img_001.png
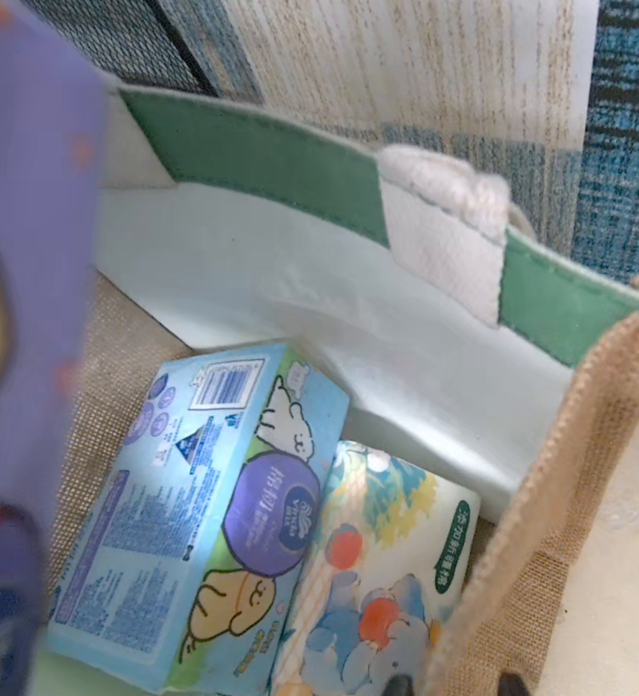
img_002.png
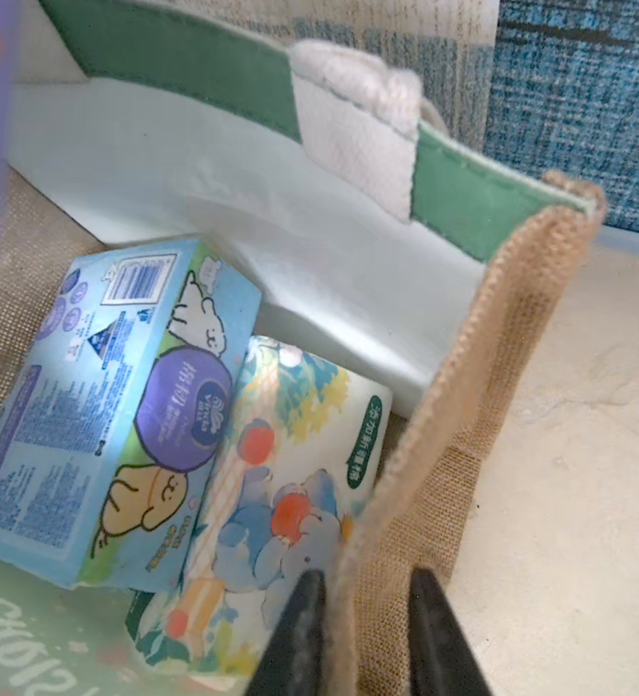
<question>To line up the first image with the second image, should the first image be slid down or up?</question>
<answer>up</answer>
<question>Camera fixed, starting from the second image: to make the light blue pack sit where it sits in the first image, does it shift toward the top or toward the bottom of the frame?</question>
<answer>toward the bottom</answer>
